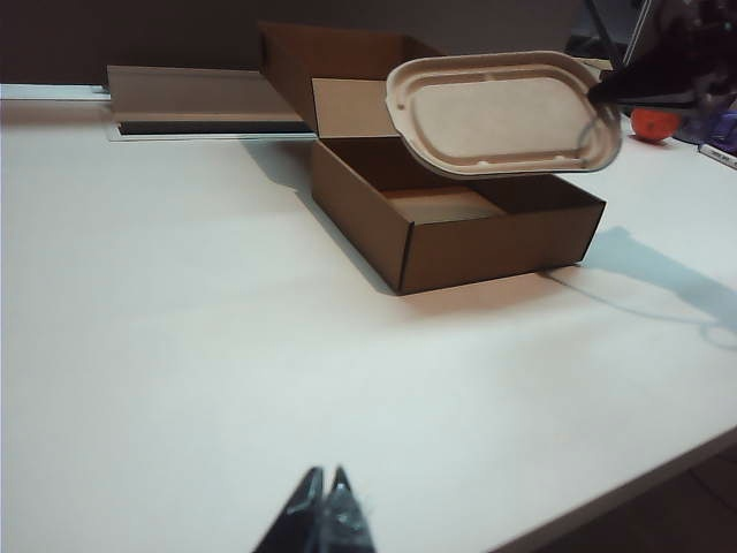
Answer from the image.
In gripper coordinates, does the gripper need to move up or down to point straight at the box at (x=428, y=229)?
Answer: In gripper coordinates, the vertical direction toward the box at (x=428, y=229) is down.
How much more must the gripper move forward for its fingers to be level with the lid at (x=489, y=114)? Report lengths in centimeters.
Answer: The forward offset of the lid at (x=489, y=114) from the gripper's fingertips along the gripper's pointing direction is 39.0cm.
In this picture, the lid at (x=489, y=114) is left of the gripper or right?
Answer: To reach the lid at (x=489, y=114), the hand has to go right.
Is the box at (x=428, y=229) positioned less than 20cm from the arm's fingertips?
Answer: no
